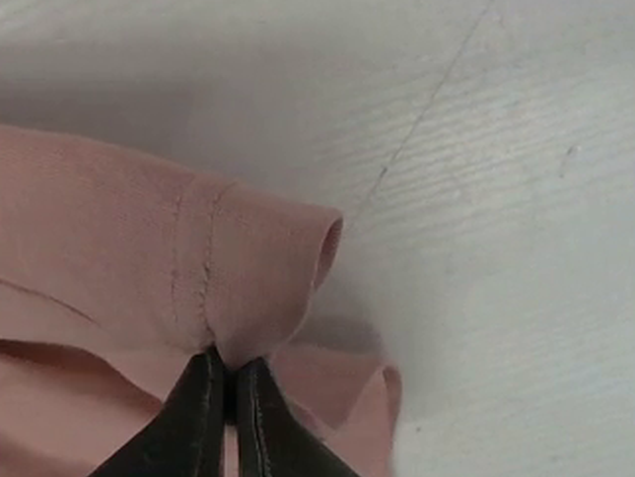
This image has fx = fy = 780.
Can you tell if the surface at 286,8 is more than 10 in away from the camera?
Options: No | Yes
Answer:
No
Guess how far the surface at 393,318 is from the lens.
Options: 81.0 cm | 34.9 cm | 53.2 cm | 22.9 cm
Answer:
22.9 cm
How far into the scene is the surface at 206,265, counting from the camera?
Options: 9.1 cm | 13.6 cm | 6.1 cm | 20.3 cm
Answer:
13.6 cm
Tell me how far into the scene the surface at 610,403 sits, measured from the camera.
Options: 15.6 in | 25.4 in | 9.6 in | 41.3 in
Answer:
9.6 in
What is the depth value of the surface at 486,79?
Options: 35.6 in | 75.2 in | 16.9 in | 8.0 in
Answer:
8.0 in
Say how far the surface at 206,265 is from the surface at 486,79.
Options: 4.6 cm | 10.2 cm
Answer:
10.2 cm
